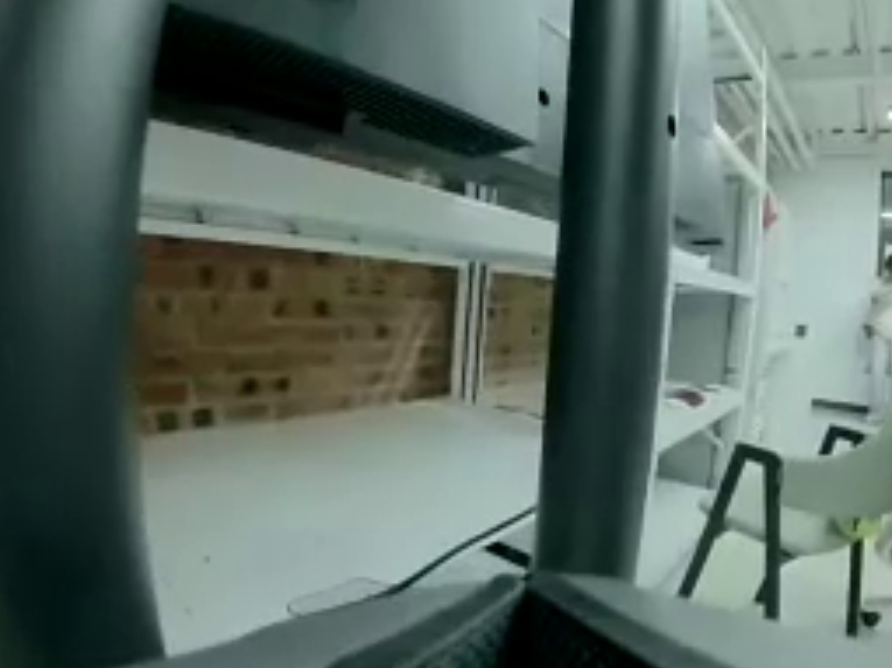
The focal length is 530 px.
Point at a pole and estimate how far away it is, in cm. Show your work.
Pixel: (606, 117)
Endpoints: (566, 72), (675, 78)
Size in pixels = sqrt((675 - 566)^2 + (78 - 72)^2) = 109 px
Real size ≈ 4.5 cm
Distance = focal length * real size / size in pixels = 530 * 4.5 / 109 = 21.9 cm
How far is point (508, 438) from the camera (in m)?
1.176
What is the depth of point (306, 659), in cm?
7.2
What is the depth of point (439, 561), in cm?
60.4
